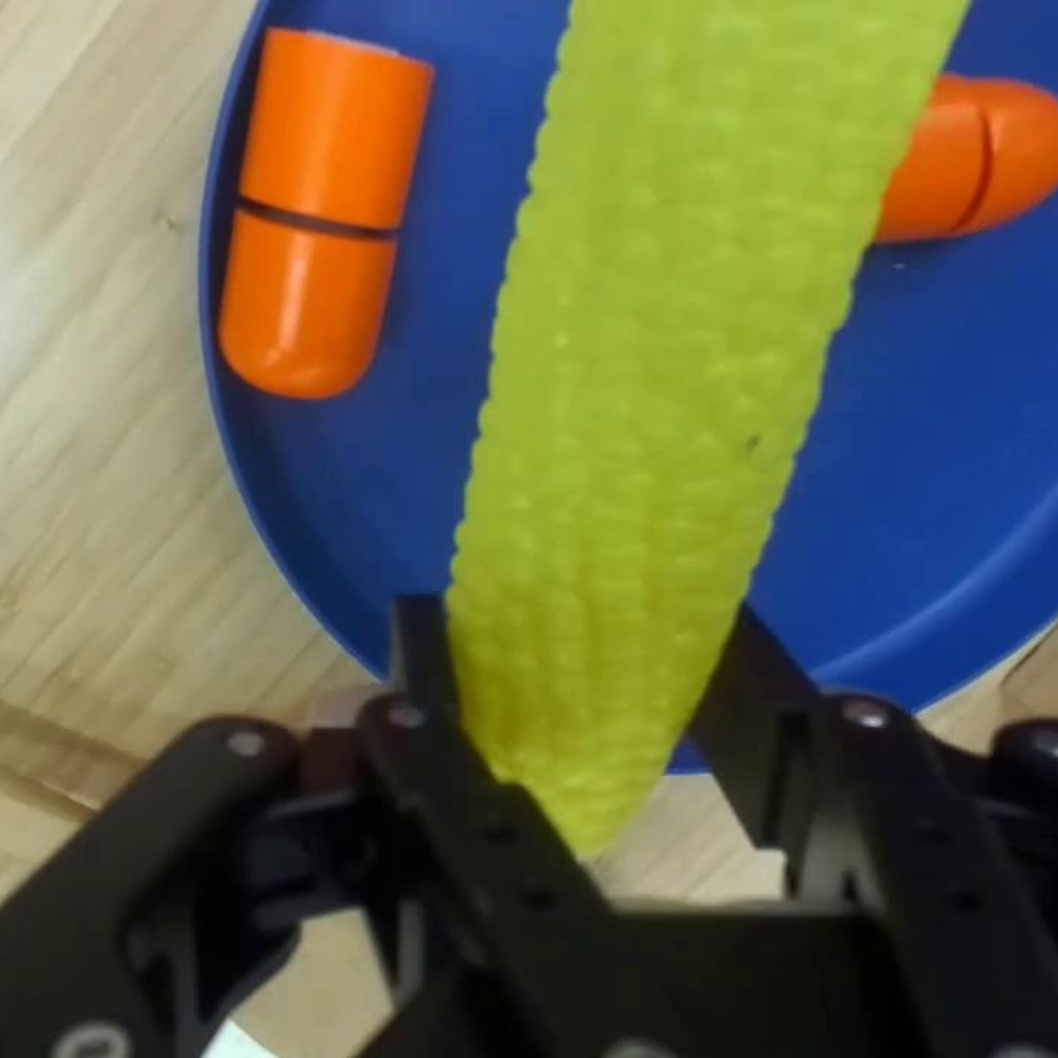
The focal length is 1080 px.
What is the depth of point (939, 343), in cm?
27.5
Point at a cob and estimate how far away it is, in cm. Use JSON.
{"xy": [691, 322], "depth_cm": 12.3}
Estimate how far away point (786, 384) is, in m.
0.128
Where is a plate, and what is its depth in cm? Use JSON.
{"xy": [1029, 425], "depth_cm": 28.7}
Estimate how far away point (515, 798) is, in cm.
10.2
